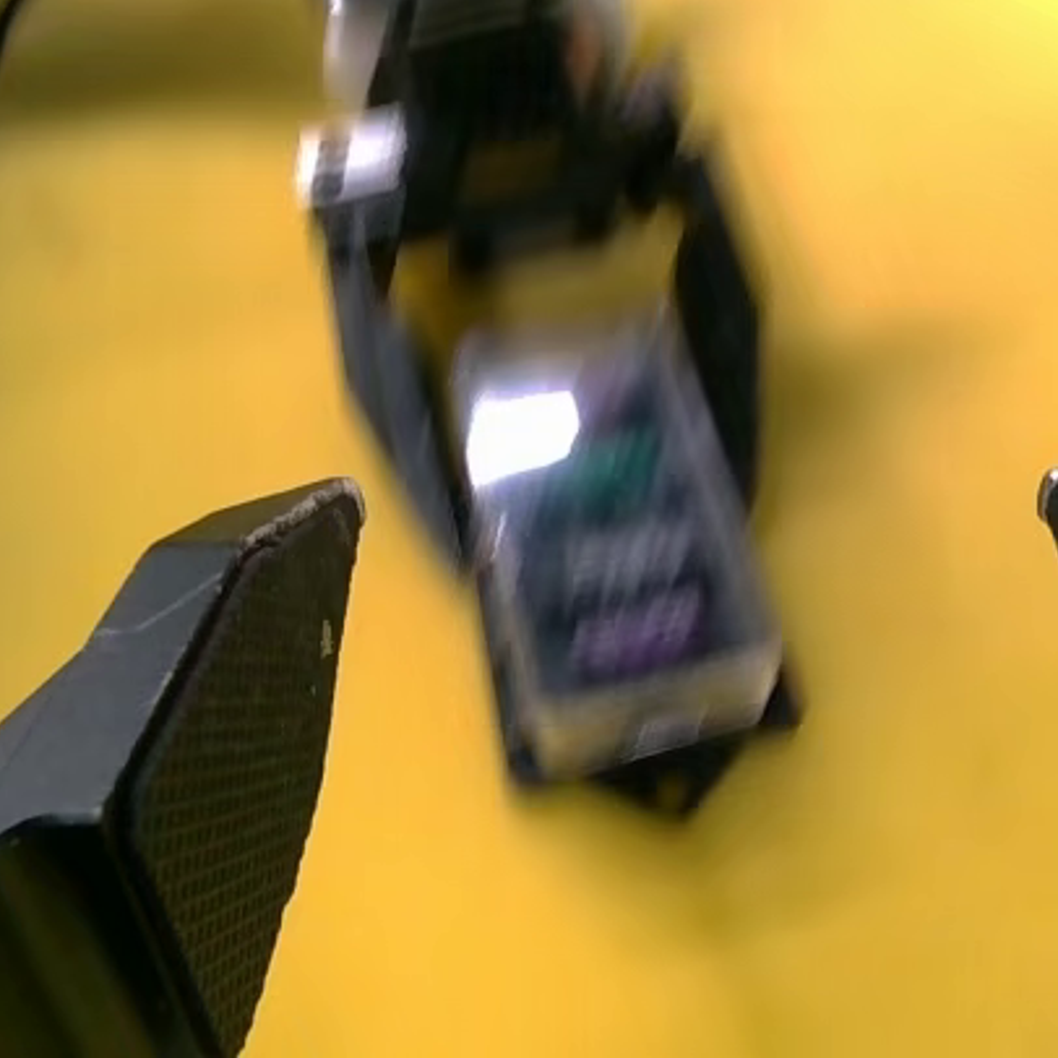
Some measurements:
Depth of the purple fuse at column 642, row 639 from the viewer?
0.150m

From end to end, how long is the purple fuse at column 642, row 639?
0.020m

